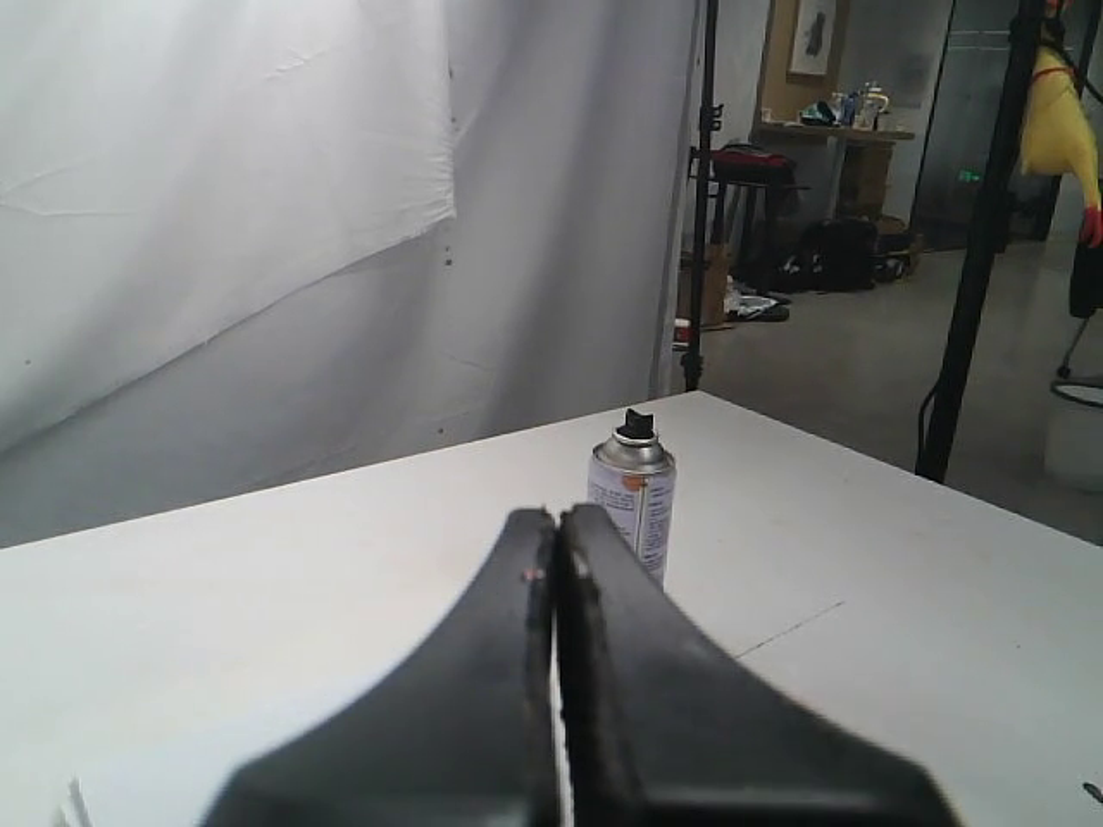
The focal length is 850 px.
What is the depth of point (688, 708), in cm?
6.7
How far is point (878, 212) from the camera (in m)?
5.959
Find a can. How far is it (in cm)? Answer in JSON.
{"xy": [633, 497], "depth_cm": 56.7}
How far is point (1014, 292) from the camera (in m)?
5.379
